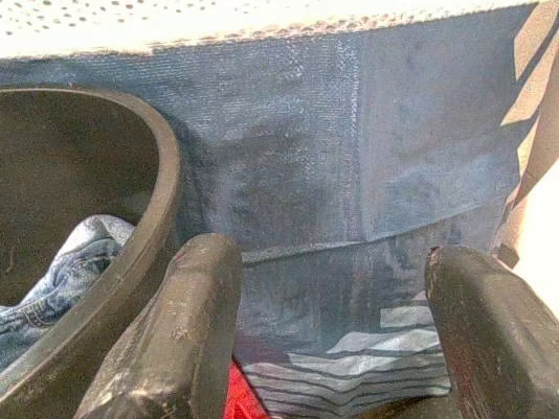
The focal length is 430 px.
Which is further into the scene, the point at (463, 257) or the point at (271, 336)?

the point at (271, 336)

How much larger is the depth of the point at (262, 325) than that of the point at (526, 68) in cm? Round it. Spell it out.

eleven centimetres

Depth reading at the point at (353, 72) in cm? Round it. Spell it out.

thirty-four centimetres

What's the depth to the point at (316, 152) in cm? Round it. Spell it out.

thirty-eight centimetres

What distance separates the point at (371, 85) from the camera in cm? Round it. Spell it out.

thirty-five centimetres

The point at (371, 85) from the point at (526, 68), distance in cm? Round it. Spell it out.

sixteen centimetres

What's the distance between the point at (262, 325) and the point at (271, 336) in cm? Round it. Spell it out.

three centimetres

